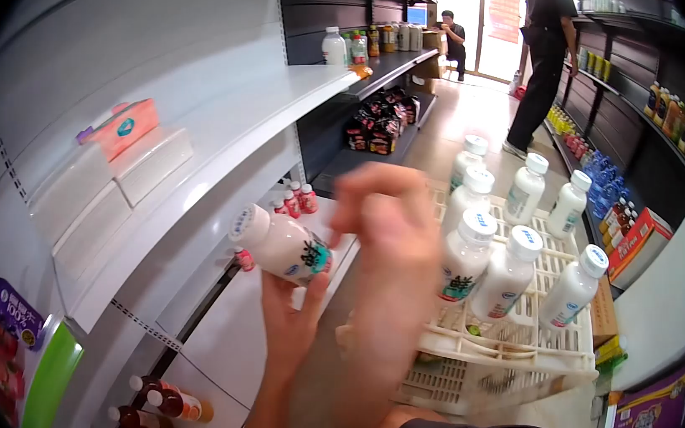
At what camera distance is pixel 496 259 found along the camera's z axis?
9.62 inches

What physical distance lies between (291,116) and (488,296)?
431 millimetres

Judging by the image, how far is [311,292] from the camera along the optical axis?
0.256m

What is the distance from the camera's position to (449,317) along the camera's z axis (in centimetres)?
29.5

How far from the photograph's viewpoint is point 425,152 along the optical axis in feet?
10.504

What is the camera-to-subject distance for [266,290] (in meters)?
0.264

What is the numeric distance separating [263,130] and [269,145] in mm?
487

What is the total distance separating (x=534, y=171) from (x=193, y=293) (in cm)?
106.9

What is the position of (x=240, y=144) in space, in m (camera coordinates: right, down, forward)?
(-0.160, -0.109, 0.372)

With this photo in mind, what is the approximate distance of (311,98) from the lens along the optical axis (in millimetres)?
499

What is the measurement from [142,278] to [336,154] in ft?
3.784

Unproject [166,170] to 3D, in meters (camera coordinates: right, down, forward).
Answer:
(-0.262, -0.066, 0.314)

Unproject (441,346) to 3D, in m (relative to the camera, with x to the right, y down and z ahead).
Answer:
(0.116, 0.155, 0.257)

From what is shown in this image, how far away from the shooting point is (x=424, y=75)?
206.8cm

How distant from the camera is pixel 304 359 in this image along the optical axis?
0.828 feet

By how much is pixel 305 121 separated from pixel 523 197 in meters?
1.103

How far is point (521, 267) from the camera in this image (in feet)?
0.742
